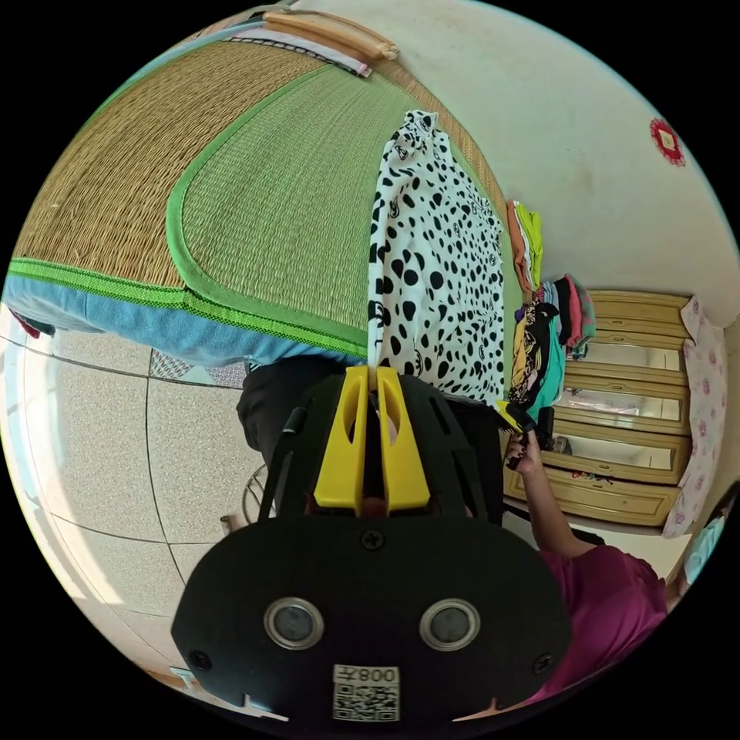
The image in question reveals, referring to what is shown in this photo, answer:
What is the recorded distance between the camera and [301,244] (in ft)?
0.528

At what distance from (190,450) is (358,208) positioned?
0.705m

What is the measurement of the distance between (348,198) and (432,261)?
0.163m

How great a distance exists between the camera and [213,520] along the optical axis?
1.645 ft

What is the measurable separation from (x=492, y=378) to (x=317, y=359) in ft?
1.481

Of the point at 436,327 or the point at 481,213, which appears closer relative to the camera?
the point at 436,327

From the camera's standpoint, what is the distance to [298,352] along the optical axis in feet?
0.644

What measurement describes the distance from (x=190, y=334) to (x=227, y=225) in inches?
3.51

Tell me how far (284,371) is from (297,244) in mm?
117

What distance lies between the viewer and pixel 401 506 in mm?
61

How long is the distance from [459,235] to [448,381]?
30.9 centimetres

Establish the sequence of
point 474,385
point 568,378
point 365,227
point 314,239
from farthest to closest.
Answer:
point 568,378 → point 474,385 → point 365,227 → point 314,239

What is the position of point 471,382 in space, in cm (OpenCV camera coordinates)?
(19.2, 1.1, 41.0)

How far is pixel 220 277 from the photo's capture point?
12.1cm

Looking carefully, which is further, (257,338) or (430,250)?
(430,250)

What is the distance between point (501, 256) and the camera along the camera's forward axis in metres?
0.599

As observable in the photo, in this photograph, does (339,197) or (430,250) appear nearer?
(339,197)

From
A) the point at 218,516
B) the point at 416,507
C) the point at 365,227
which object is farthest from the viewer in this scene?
the point at 218,516

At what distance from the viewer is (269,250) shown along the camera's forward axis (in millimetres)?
143

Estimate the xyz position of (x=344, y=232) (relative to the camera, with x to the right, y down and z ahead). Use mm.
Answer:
(-32, -146, 190)

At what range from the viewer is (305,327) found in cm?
17.2

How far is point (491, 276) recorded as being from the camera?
49.3 cm

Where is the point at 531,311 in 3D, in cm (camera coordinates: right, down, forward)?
(67.7, -28.5, 77.0)
